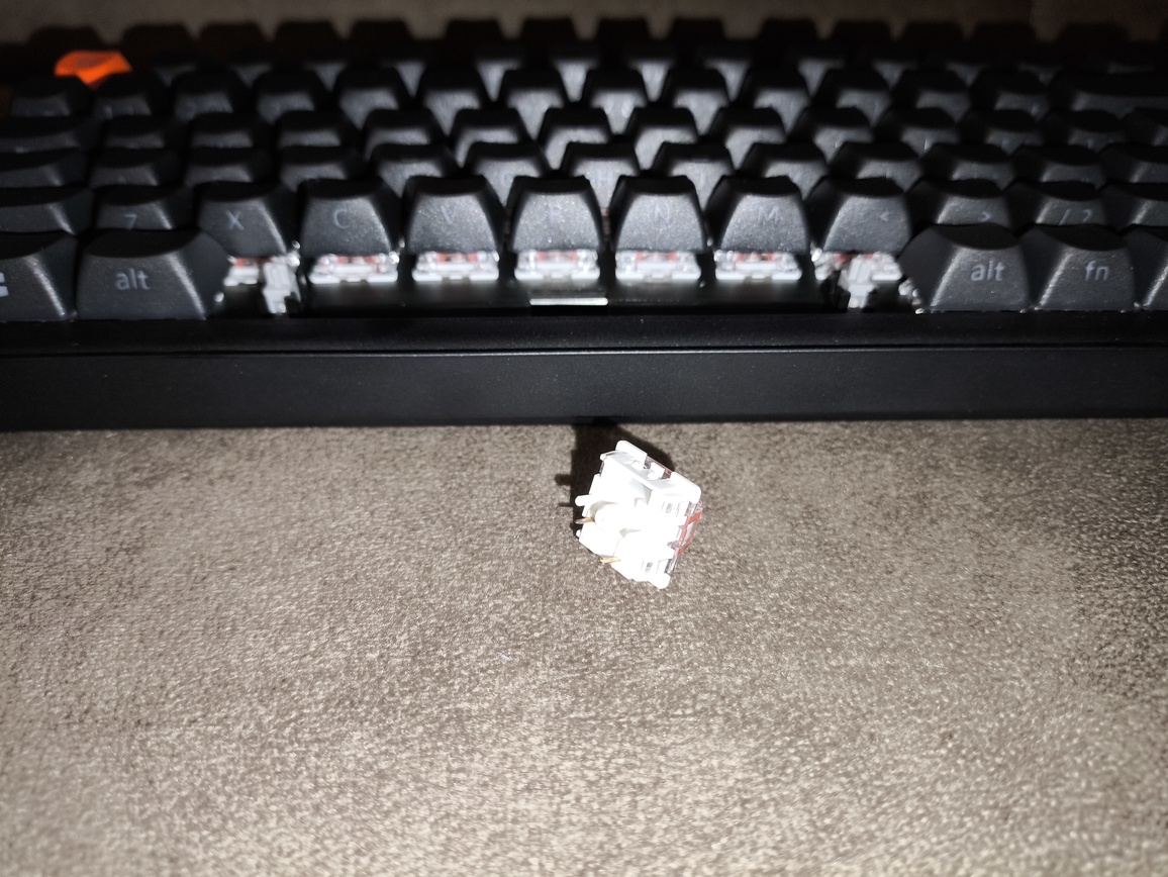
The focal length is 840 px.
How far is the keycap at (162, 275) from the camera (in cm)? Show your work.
Opposite edges: (78, 274), (226, 274)
Real span: about 2.5 cm
Span in the image = 226 - 78 = 148 px
Depth = focal length * real span / span in the image = 840 * 2.5 / 148 = 14.2 cm
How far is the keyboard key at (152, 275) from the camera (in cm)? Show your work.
Opposite edges: (78, 274), (226, 274)
Real span: about 2.5 cm
Span in the image = 226 - 78 = 148 px
Depth = focal length * real span / span in the image = 840 * 2.5 / 148 = 14.2 cm
